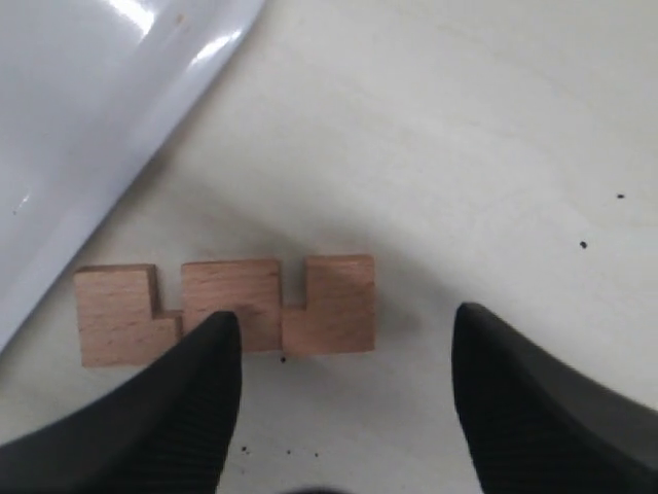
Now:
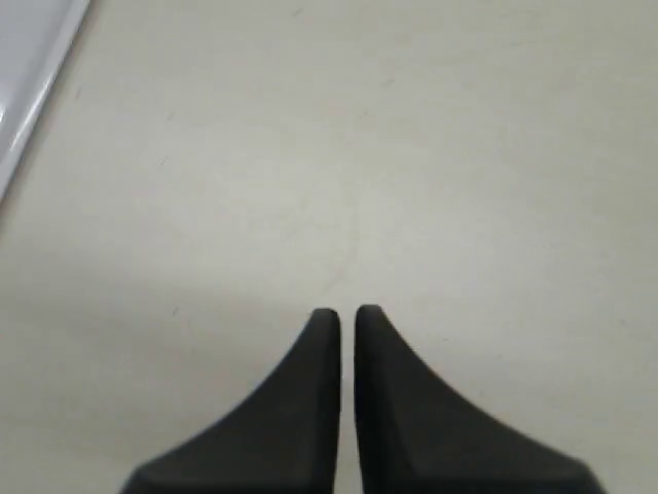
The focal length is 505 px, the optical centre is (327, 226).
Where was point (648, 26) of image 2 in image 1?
out of view
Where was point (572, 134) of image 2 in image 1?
out of view
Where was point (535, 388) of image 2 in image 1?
out of view
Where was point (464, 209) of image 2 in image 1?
out of view
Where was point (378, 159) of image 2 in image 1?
out of view
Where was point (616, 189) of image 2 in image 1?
out of view
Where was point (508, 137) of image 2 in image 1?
out of view
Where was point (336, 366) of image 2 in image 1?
on the gripper
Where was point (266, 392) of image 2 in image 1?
on the gripper
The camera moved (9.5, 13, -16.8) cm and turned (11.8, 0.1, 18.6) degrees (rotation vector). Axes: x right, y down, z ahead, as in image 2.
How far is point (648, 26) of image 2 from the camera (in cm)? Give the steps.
Same point in image 1: out of view, so can't triangulate
Depth ≈ 32.7 cm
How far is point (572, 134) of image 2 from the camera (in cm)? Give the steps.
Same point in image 1: out of view, so can't triangulate
Depth ≈ 31.9 cm
